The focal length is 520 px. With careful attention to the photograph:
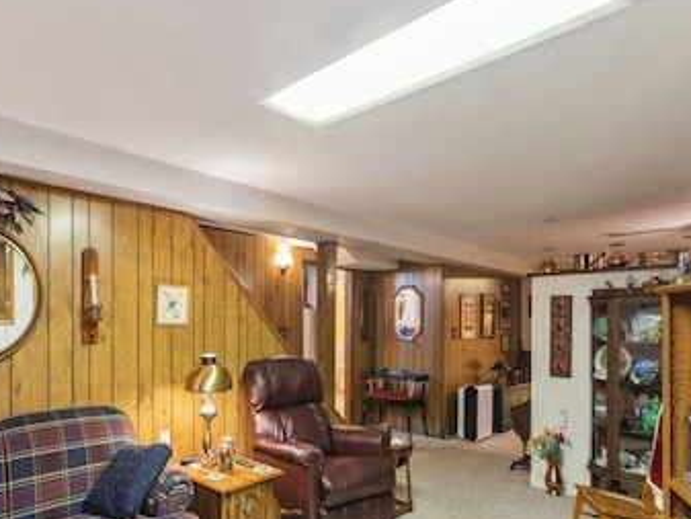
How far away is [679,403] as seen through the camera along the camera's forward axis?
267 centimetres

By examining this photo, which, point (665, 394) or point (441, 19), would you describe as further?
point (665, 394)

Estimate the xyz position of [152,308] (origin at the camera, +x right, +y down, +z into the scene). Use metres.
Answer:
(-1.30, 0.34, 3.34)

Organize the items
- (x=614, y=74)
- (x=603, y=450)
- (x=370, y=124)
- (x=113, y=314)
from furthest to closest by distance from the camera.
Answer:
(x=603, y=450) > (x=113, y=314) > (x=370, y=124) > (x=614, y=74)

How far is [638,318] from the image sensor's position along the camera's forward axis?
4.17m

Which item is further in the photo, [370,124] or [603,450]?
[603,450]

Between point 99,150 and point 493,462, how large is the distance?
4.82 metres

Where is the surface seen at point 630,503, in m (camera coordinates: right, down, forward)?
(1.68, 1.48, 3.22)

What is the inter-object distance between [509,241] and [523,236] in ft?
1.13

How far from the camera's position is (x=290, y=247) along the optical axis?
17.6ft

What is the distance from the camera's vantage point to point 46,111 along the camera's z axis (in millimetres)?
2262

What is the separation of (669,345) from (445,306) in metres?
4.13

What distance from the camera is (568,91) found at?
2138 mm

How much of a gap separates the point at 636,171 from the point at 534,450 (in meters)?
2.66

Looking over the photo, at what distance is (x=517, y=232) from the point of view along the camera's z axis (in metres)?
5.38

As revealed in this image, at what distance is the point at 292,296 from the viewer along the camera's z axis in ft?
17.8

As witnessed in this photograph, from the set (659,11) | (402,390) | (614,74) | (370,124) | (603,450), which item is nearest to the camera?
(659,11)

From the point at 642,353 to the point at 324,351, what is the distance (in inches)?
100

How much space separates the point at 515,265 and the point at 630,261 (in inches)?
123

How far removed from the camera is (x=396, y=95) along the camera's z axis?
7.13 feet

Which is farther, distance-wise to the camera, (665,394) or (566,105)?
(665,394)

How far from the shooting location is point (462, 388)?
665cm

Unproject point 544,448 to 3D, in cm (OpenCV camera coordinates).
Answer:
(170, 166, 463)
